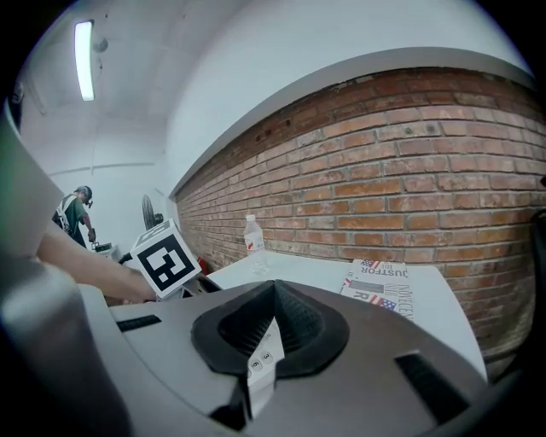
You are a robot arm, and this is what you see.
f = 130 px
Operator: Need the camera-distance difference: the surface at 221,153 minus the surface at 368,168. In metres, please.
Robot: Roughly 0.524 m farther from the camera.
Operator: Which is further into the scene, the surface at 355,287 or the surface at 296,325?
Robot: the surface at 355,287
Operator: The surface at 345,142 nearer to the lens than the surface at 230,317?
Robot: No
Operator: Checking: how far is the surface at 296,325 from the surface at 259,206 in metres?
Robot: Looks like 0.664 m.
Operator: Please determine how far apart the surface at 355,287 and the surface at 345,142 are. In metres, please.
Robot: roughly 0.473 m
